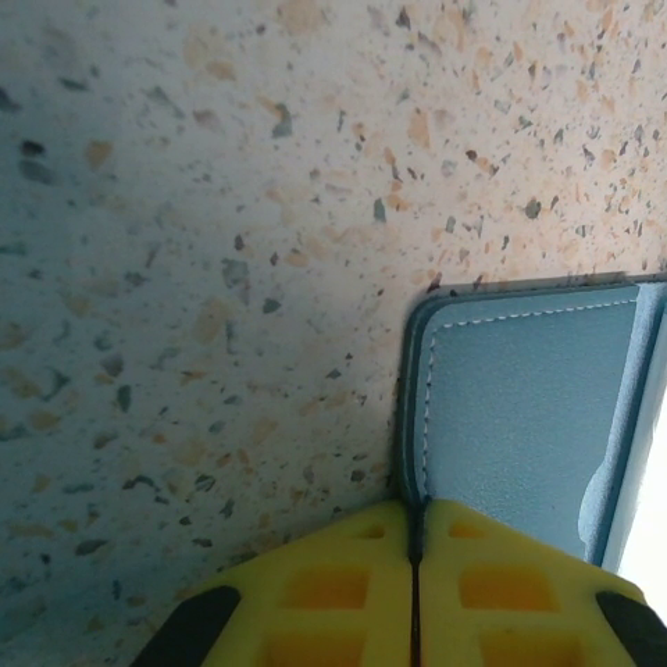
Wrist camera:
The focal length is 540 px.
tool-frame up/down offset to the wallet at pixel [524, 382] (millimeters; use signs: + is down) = -20
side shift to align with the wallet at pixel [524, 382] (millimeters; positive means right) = 19
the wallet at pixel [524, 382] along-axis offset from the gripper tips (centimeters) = 1.6
